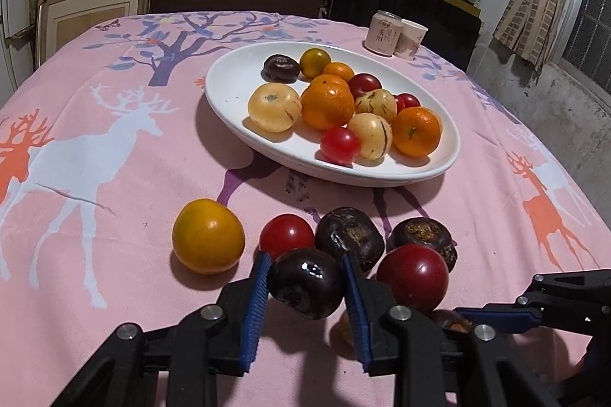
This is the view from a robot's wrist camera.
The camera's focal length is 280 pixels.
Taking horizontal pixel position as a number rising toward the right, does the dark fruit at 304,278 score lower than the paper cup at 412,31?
yes
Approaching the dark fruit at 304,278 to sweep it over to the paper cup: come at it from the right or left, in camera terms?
left
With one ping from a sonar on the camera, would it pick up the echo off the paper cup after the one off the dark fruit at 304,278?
yes
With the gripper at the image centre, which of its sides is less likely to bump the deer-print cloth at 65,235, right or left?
right
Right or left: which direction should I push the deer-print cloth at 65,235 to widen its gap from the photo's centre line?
left
